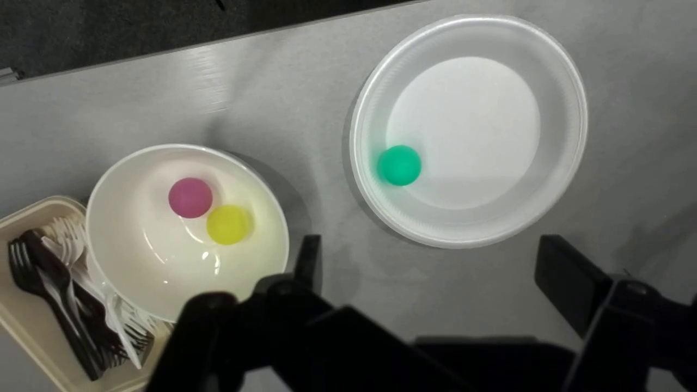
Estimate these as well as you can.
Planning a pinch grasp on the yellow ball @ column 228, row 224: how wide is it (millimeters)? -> 42
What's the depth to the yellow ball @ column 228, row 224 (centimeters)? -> 38.9
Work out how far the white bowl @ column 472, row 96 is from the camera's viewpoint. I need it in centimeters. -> 38.8
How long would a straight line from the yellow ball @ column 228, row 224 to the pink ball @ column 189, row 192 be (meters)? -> 0.047
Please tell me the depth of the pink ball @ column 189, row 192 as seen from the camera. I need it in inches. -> 14.7
